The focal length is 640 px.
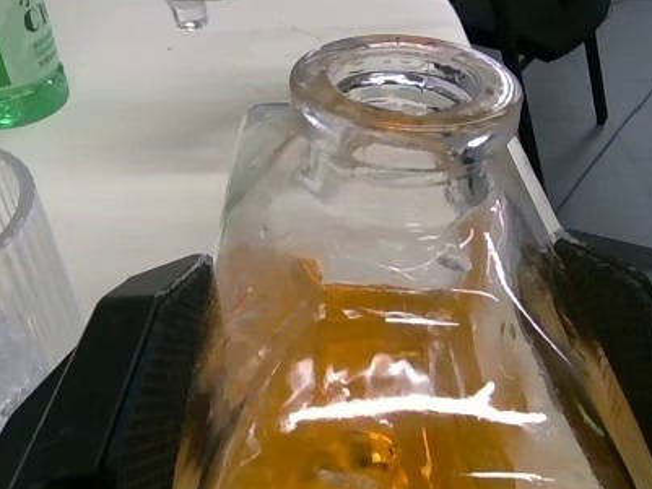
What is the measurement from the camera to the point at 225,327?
8.9cm

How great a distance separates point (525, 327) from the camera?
3.37 inches

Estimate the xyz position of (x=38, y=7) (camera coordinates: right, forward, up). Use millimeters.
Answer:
(-155, 333, 127)

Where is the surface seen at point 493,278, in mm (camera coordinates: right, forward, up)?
(23, 91, -5)

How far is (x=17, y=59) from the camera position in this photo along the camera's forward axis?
0.327 m

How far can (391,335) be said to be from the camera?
0.084 m

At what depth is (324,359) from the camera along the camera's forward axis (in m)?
0.081

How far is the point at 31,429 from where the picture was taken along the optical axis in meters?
0.064

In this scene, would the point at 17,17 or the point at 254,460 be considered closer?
the point at 254,460

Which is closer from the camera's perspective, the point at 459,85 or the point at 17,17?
the point at 459,85

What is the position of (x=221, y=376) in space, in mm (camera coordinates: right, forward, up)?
(-13, 81, -16)

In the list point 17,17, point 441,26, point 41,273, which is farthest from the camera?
point 441,26

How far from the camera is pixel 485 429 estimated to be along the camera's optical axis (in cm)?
7.5

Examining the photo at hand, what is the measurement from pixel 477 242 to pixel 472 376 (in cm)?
2.2

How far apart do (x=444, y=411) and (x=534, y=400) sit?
11mm

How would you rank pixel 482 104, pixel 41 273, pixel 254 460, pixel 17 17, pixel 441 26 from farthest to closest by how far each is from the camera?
pixel 441 26 > pixel 17 17 > pixel 41 273 > pixel 482 104 > pixel 254 460

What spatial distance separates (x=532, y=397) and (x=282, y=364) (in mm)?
30

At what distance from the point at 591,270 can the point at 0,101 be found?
33.3cm

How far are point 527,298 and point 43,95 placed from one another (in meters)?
0.325

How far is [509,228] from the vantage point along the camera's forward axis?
0.097m

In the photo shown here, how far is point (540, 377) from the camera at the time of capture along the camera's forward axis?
0.080 meters

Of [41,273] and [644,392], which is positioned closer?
[644,392]

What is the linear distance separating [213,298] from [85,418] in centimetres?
3.2
